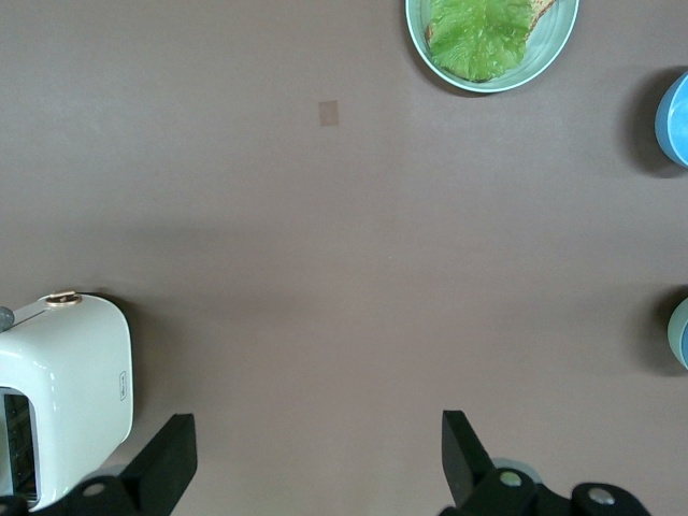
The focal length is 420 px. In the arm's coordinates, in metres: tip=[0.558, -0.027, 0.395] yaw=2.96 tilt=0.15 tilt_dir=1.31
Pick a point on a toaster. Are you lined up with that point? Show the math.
Toaster: pixel (66, 344)
Spot straight below the gripper: (343, 238)
Error right in the image ≈ -0.310 m
Error up in the image ≈ -0.093 m
Image right, in the arm's axes = (cos(yaw), sin(yaw)) = (cos(2.96), sin(2.96)) = (-0.984, 0.181)
Image up, in the arm's axes = (-sin(yaw), cos(yaw)) = (-0.181, -0.984)
Move = error right × image right + error up × image up = -0.310 × (-0.984, 0.181) + (-0.093) × (-0.181, -0.984) = (0.322, 0.035) m
Target = tip + move = (0.558, -0.027) + (0.322, 0.035) = (0.880, 0.008) m
Length of the move = √(0.322² + 0.035²) = 0.324 m
Lined up (within 0.02 m)? 0.324 ≥ 0.02, so no
